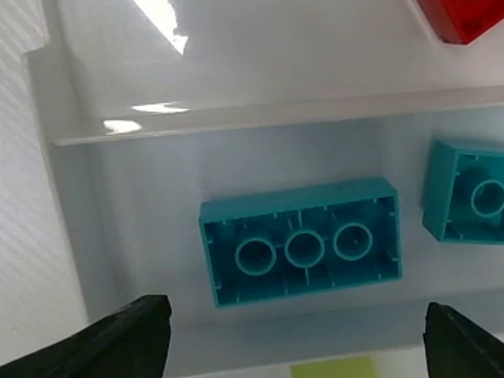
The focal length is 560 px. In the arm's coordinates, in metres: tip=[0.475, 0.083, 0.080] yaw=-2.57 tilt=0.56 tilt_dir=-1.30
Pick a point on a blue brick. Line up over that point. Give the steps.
Blue brick: at (318, 238)
Going straight down, the gripper lands at: (277, 262)
Gap right in the picture ~ 0.013 m
Gap up in the picture ~ 0.008 m
Picture right, in the arm's axes = (cos(yaw), sin(yaw)) = (cos(-2.57), sin(-2.57)) = (-0.841, -0.541)
Picture up, in the arm's axes = (-sin(yaw), cos(yaw)) = (0.541, -0.841)
Move = gap right * picture right + gap up * picture up = 0.013 * (-0.841, -0.541) + 0.008 * (0.541, -0.841) = (-0.007, -0.014) m
Goal = tip + move = (0.475, 0.083) + (-0.007, -0.014) = (0.468, 0.069) m
Length of the move = sqrt((-0.007)**2 + (-0.014)**2) = 0.016 m
Lined up already (within 0.02 m)? 0.016 < 0.02, so yes
